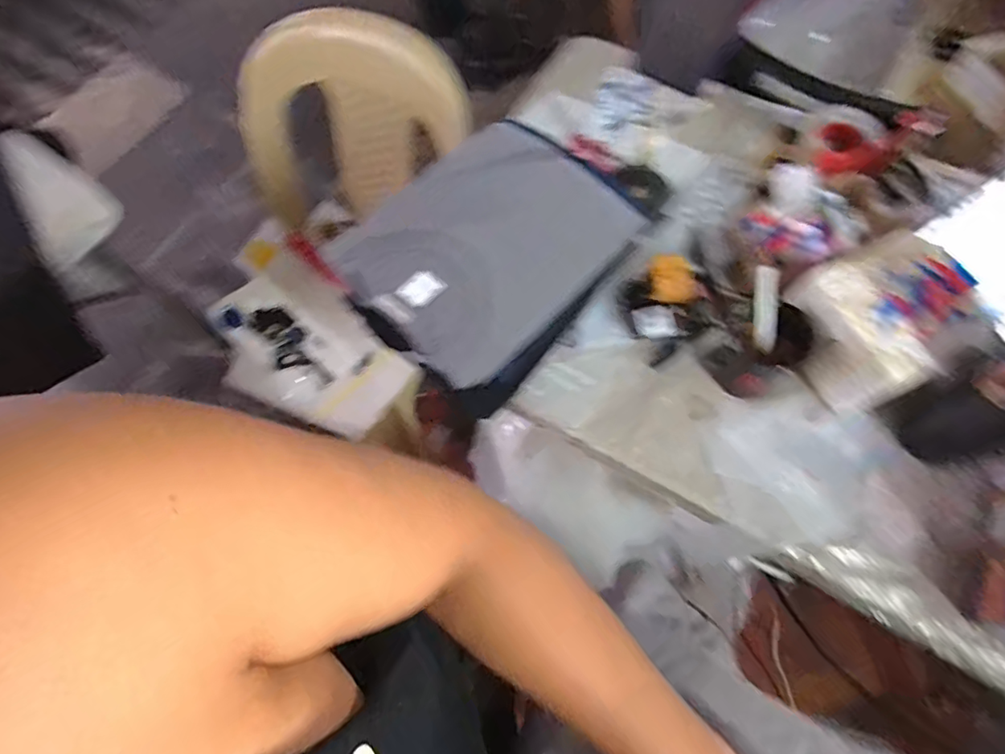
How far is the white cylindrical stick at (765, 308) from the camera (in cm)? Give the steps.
Edges: (766, 265), (764, 353)
Actual size ~ 9.8 cm
Apparent size = sqrt((766 - 764)**2 + (353 - 265)**2) = 88 px
Focal length ~ 540 px
Depth = focal length * actual size / apparent size = 540 * 9.8 / 88 = 60.1 cm
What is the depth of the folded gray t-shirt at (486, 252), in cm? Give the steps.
Edges: (410, 352), (594, 171)
Actual size ~ 27.9 cm
Apparent size = sqrt((594 - 410)**2 + (352 - 171)**2) = 258 px
Depth = focal length * actual size / apparent size = 540 * 27.9 / 258 = 58.4 cm
